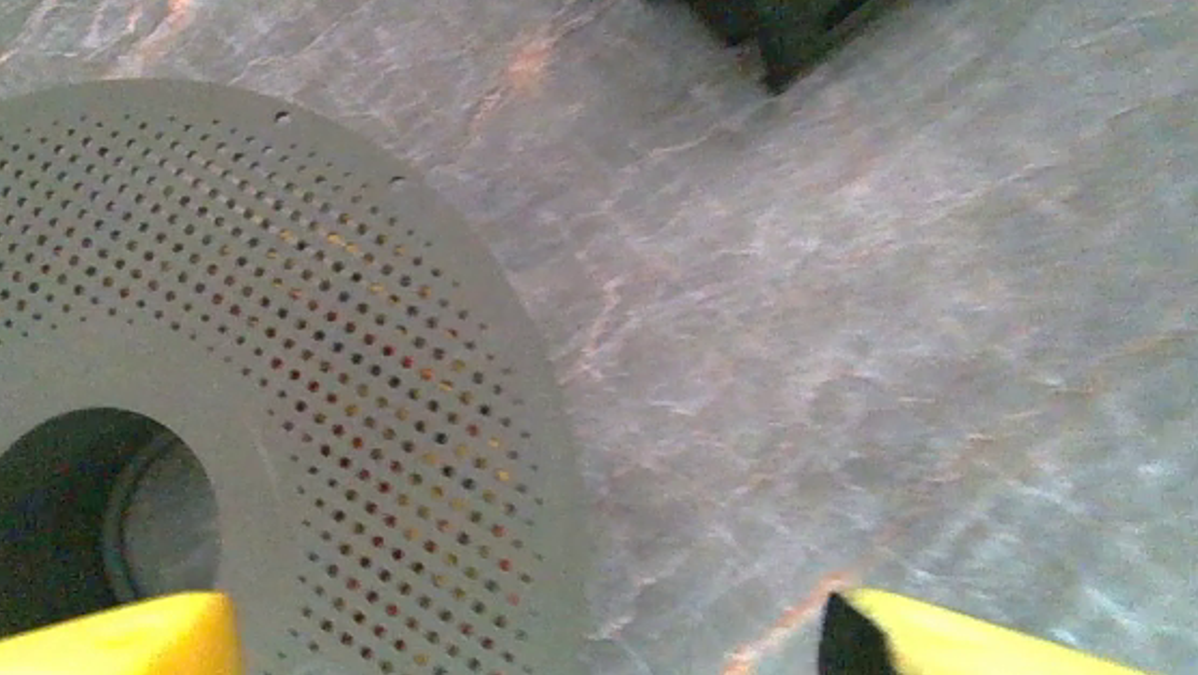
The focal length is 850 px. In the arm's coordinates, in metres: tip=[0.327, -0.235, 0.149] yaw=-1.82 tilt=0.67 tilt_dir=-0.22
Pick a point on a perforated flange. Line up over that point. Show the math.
Perforated flange: pixel (89, 272)
Going straight down, the gripper lands at: (530, 587)
Error right in the image ~ -0.093 m
Error up in the image ~ 0.065 m
Image right, in the arm's axes = (cos(yaw), sin(yaw)) = (cos(-1.82), sin(-1.82)) = (-0.247, -0.969)
Image up, in the arm's axes = (-sin(yaw), cos(yaw)) = (0.969, -0.247)
Move = error right * image right + error up * image up = -0.093 * (-0.247, -0.969) + 0.065 * (0.969, -0.247) = (0.086, 0.074) m
Goal = tip + move = (0.327, -0.235) + (0.086, 0.074) = (0.413, -0.161) m
Distance to move = sqrt(0.086**2 + 0.074**2) = 0.113 m
Already lined up (within 0.02 m)? 0.113 >= 0.02, so no
